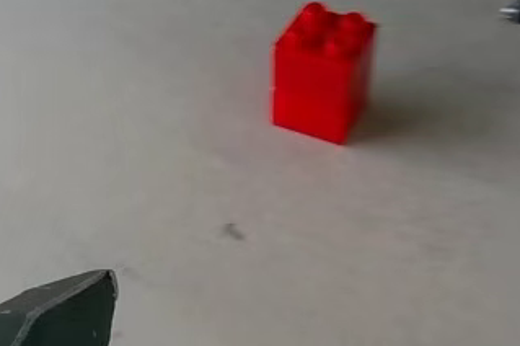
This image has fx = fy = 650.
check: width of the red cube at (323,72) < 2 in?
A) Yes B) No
A
